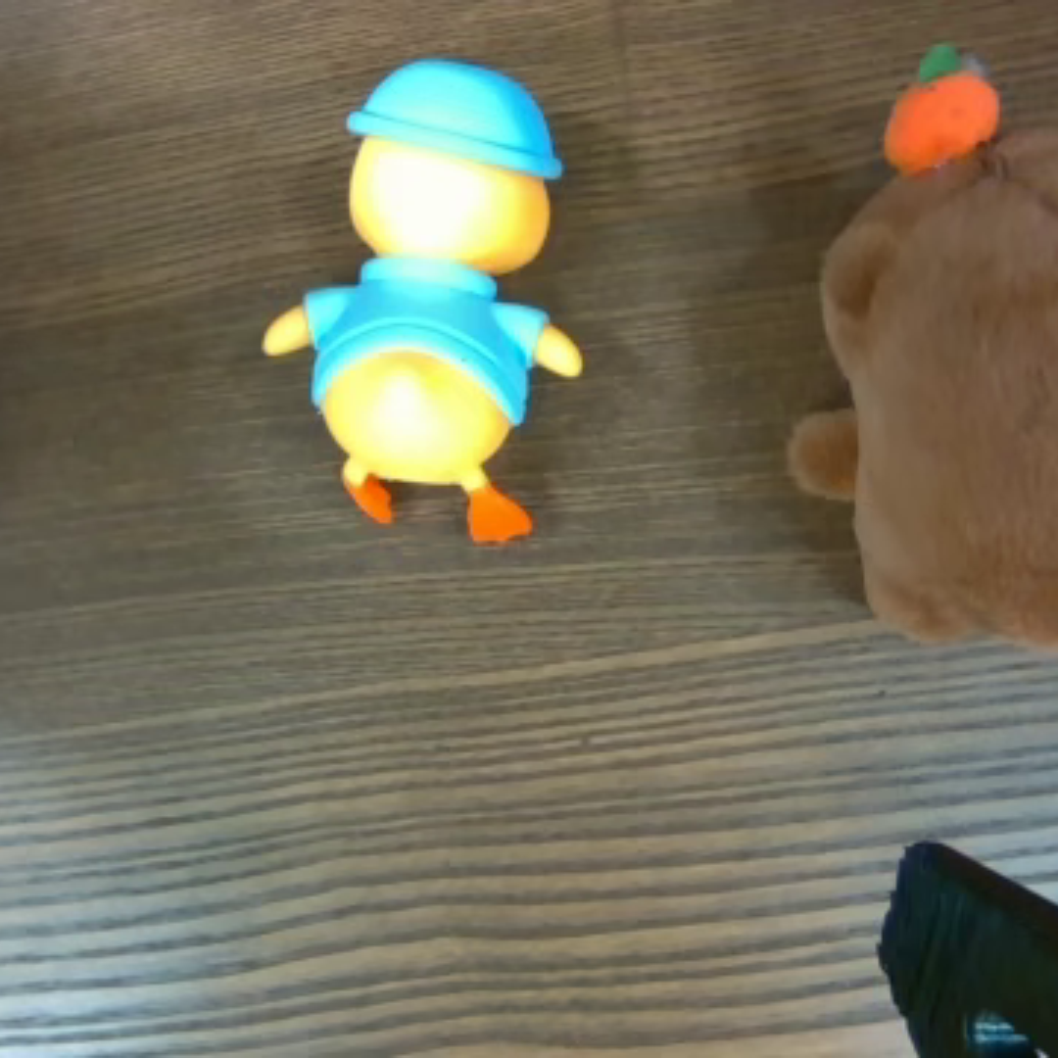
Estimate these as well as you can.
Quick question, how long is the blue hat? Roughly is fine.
The actual length of the blue hat is close to 0.04 metres.
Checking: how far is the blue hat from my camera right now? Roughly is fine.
The estimated depth of the blue hat from the camera is 0.22 metres.
